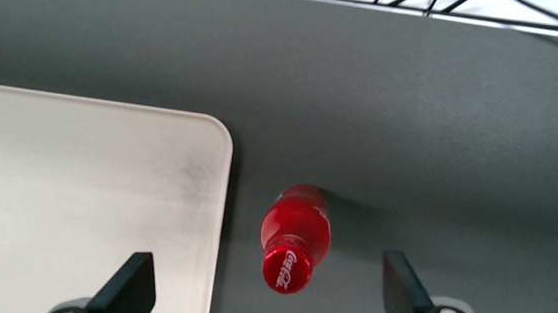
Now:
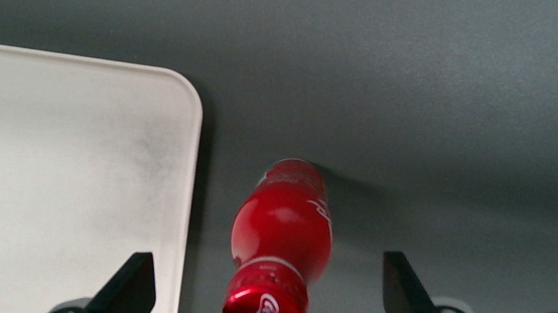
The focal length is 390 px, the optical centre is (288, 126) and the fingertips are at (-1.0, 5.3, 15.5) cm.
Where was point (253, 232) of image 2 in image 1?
[276, 224]
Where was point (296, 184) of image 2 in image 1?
[305, 197]
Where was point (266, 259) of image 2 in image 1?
[287, 235]
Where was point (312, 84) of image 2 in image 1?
[316, 125]
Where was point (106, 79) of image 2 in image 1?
[158, 122]
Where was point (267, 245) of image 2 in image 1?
[287, 231]
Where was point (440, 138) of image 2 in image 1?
[415, 167]
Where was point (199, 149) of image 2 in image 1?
[230, 176]
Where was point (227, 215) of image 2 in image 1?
[250, 228]
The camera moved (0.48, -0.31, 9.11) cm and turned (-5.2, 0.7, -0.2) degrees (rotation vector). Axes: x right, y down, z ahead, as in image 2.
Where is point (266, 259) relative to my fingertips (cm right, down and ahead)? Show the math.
Same point in image 1: (287, 235)
Lens distortion: small
Without the rotation = (287, 235) rotated by (5.2, -0.7, 0.2) degrees = (282, 198)
Shift in y = 198 - 259 = -61 px
Pixels from centre = 198 - 126 = 72 px
Depth = (focal length × move down - pixels from centre × move ahead) / shift = (390 × (-0.31) - 72 × 9.11) / (-61) = (-120.9 - 655.92) / (-61) = -776.82 / (-61) = 12.7 cm
Right of the camera = (x - centre x) × depth / focal length = (266 - 288) × 12.7 / 390 = -0.7 cm
Down from the camera = (y - centre y) × depth / focal length = (259 - 126) × 12.7 / 390 = 4.3 cm
Offset = (right, down, depth) - fingertips = (-0.7, 4.3, 12.7) - (-1.0, 5.3, 15.5) = (0.3, -1.0, -2.8) cm
Between the fingers? maybe
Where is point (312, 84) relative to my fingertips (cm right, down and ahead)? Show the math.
Same point in image 1: (316, 125)
Lens distortion: small
Without the rotation = (316, 125) rotated by (5.2, -0.7, 0.2) degrees = (311, 90)
Shift in y = 90 - 84 = 6 px, too small to triangulate
Estimated depth ≈ 29.7 cm
Right of the camera = (x - centre x) × depth / focal length = (312 - 288) × 29.7 / 390 = 1.8 cm
Down from the camera = (y - centre y) × depth / focal length = (84 - 126) × 29.7 / 390 = -3.2 cm
Offset = (right, down, depth) - fingertips = (1.8, -3.2, 29.7) - (-1.0, 5.3, 15.5) = (2.8, -8.5, 14.2) cm
Between the fingers? no
